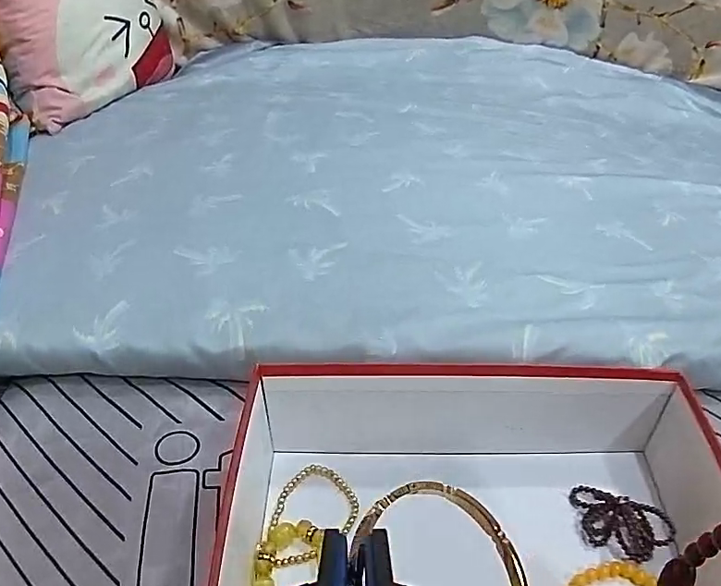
By my estimate, pixel (75, 489) is 27.8 centimetres from the camera.
The depth gap between pixel (120, 64) and the farther pixel (460, 11) is 17.4 centimetres.
From the viewpoint of this photo, pixel (315, 304) is 35.9 centimetres away.
Pixel (460, 11) and pixel (682, 22) sit about 42.8 centimetres from each other.
A straight line from pixel (280, 328) to pixel (315, 304) would be 3.1 centimetres long.
